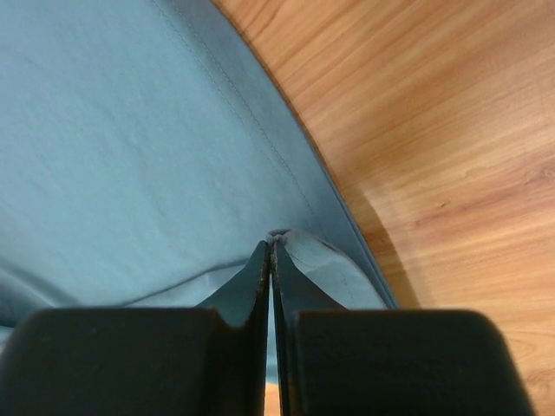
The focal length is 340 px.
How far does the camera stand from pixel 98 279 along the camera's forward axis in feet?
1.038

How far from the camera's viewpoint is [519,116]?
127mm

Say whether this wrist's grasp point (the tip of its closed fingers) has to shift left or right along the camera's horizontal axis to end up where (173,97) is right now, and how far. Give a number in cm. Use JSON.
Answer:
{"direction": "left", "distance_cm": 5.6}

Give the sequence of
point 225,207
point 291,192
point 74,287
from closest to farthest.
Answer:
point 291,192, point 225,207, point 74,287

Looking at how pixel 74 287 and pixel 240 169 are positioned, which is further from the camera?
pixel 74 287

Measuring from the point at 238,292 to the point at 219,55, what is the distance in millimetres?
127

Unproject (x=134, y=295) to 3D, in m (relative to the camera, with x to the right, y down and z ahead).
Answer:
(-0.125, 0.079, 0.300)

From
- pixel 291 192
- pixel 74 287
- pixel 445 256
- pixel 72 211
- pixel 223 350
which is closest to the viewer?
pixel 223 350

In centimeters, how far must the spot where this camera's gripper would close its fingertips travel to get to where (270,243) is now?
0.4

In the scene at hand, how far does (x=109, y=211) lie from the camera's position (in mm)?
265

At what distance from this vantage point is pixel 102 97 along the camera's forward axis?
0.710 ft

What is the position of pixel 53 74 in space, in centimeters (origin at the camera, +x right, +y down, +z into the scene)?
(-15.1, -9.1, 22.7)

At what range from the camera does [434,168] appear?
14.8 cm

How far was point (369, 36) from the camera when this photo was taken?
0.137 meters

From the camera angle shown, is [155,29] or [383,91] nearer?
[383,91]

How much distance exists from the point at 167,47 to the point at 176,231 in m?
0.120

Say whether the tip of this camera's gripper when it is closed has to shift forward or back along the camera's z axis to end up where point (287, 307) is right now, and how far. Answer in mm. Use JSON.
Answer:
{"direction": "back", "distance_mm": 69}

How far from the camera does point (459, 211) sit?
0.150 m

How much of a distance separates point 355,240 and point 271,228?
0.165ft

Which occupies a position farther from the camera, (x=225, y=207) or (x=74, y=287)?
(x=74, y=287)

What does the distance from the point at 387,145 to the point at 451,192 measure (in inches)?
1.39

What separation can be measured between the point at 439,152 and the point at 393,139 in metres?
0.020

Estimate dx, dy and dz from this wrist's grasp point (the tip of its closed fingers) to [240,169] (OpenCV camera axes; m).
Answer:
(-0.018, -0.042, 0.044)

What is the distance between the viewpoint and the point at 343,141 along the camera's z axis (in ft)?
0.527

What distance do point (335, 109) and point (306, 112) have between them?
0.047 ft

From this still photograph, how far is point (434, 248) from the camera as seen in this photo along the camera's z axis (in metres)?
0.163

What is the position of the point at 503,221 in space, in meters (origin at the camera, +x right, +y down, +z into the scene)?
(0.100, 0.006, 0.144)
